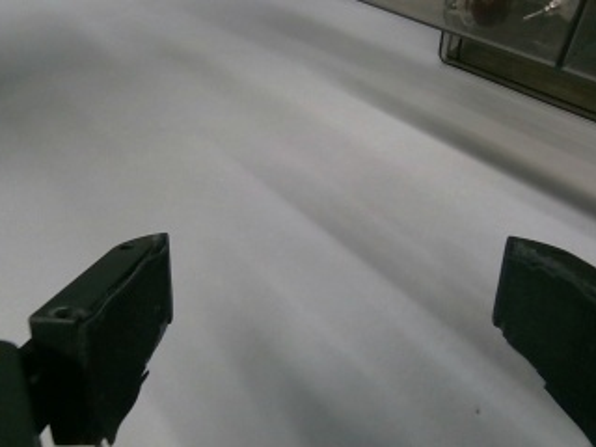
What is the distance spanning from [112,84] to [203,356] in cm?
19.0

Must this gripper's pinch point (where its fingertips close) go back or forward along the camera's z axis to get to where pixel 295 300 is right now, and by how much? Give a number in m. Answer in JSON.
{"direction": "forward", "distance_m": 0.032}

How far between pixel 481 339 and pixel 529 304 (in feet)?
0.186

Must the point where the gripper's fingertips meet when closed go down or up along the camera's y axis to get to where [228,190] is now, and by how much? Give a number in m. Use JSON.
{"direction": "up", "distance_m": 0.021}

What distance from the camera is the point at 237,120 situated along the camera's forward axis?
0.209 meters

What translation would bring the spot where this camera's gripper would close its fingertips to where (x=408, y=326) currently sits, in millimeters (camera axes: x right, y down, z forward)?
(29, 28, 21)

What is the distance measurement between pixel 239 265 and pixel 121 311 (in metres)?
0.096

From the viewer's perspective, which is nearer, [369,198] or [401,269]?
[401,269]

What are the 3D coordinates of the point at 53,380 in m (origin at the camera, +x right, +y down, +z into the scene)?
(-0.033, 0.022, 0.054)

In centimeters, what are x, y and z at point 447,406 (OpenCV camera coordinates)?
(4.4, 5.3, 11.8)

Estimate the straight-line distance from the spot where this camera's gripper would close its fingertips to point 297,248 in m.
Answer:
0.046

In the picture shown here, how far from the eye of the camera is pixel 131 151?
0.207 m

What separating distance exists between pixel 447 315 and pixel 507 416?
3.2cm

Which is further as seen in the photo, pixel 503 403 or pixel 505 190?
pixel 505 190

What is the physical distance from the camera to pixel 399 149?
180mm

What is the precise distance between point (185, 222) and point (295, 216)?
48 millimetres

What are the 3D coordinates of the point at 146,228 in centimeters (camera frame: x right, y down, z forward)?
(-6.6, 0.2, 17.5)

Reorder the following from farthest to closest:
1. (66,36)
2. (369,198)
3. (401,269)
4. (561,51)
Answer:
1. (66,36)
2. (369,198)
3. (401,269)
4. (561,51)

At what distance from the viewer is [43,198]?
196 millimetres

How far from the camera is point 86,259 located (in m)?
0.169

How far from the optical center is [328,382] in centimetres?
12.7

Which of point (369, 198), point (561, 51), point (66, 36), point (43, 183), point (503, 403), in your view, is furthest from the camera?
point (66, 36)

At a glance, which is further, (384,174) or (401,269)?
(384,174)

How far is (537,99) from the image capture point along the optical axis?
18.6 cm

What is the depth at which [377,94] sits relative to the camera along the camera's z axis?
20.5cm

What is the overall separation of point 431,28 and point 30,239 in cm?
23.6

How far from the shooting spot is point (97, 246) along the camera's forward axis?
17.3cm
